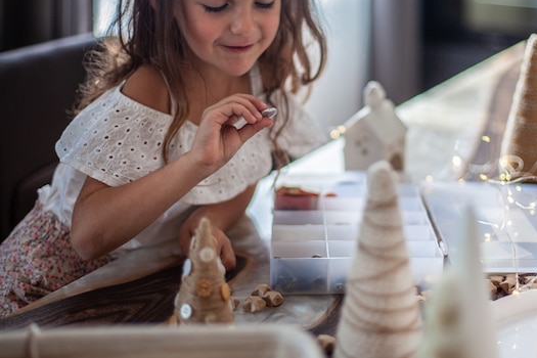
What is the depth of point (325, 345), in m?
0.87
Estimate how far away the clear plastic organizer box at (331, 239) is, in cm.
118.7
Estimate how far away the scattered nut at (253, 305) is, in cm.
100.7
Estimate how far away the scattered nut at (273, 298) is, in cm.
102.5
